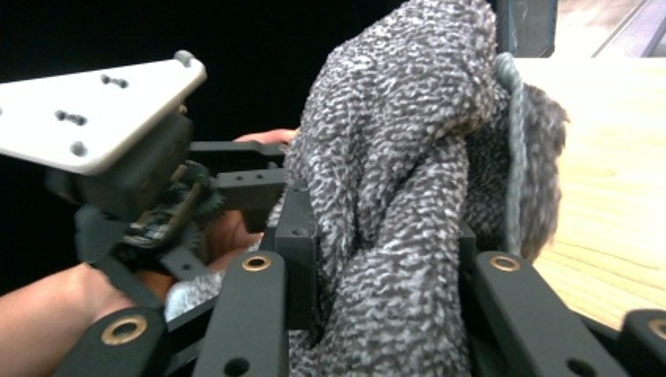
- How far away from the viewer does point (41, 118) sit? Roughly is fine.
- Maybe 4 in.
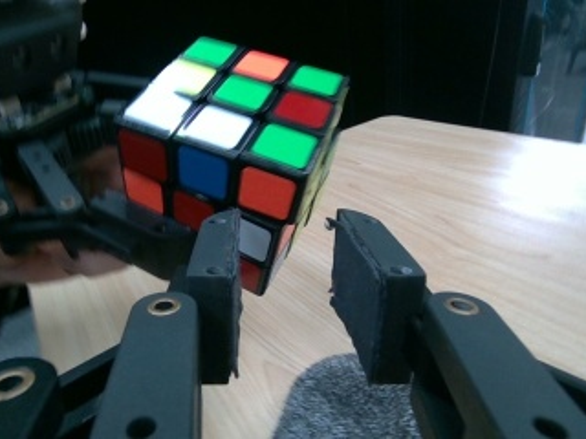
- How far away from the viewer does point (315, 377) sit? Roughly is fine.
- Maybe 8 in.
